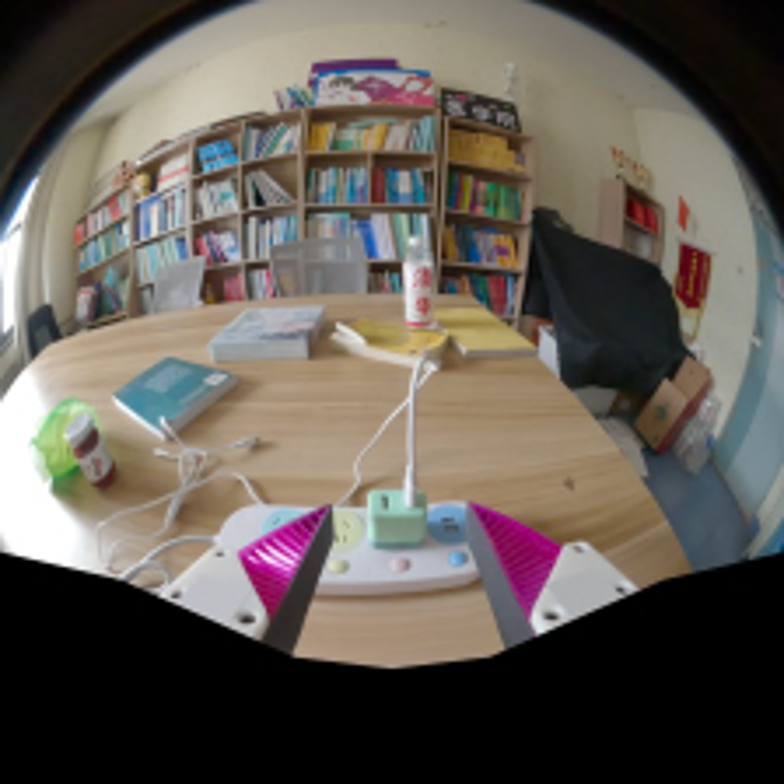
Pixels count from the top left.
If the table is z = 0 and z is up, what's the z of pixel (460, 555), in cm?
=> Its height is 3.2 cm.
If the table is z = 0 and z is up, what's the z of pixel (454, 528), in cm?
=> Its height is 3.1 cm.
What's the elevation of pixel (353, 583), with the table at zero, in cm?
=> Its height is 2.9 cm.
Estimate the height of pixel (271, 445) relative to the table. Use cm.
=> Its height is 0.0 cm.
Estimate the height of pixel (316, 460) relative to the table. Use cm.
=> It's 0.0 cm up.
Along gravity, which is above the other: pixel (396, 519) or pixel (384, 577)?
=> It's pixel (396, 519).
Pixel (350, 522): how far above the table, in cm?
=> It's 3.1 cm up.
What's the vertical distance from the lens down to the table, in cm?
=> The camera is at 24.7 cm.
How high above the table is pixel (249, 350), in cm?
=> It's 2.3 cm up.
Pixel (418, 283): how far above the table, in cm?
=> Its height is 12.0 cm.
